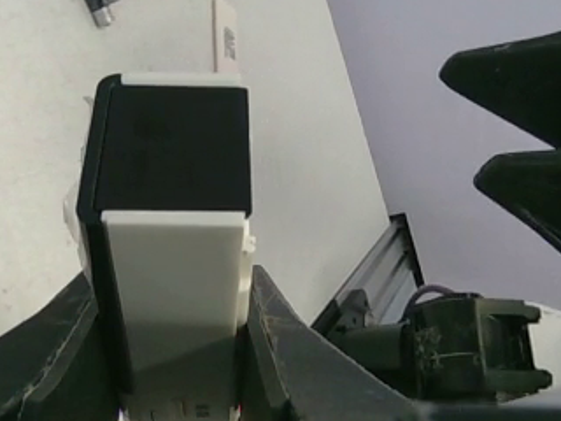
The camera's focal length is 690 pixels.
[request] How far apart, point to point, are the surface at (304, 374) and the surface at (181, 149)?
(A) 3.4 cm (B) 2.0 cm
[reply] (A) 3.4 cm
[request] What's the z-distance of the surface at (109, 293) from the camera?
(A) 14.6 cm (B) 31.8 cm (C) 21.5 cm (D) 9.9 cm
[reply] (D) 9.9 cm
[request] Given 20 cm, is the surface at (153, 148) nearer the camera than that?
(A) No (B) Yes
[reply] (B) Yes
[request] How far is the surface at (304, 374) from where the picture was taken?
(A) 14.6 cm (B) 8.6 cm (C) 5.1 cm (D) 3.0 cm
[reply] (B) 8.6 cm
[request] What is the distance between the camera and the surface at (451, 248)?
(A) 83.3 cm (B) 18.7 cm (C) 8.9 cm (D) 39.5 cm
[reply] (A) 83.3 cm
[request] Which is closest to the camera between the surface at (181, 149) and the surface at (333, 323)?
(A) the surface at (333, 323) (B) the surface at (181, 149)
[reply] (B) the surface at (181, 149)
